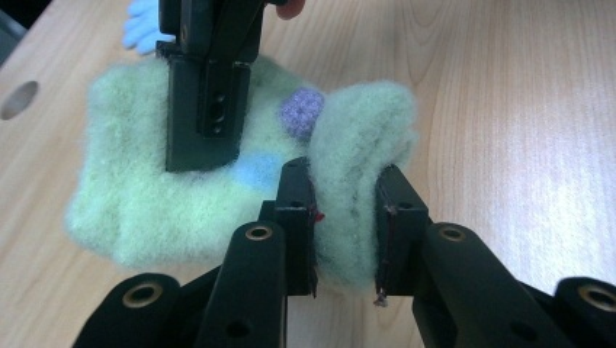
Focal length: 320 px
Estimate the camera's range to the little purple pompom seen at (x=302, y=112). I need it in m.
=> About 0.09 meters.
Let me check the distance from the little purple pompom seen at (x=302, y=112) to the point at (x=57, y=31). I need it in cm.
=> Around 43 centimeters.
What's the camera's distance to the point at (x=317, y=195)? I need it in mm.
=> It's 84 millimeters away.
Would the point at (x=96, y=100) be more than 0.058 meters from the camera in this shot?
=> yes
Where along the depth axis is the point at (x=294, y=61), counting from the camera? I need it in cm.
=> About 22 centimeters.
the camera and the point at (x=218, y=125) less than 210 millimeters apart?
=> yes
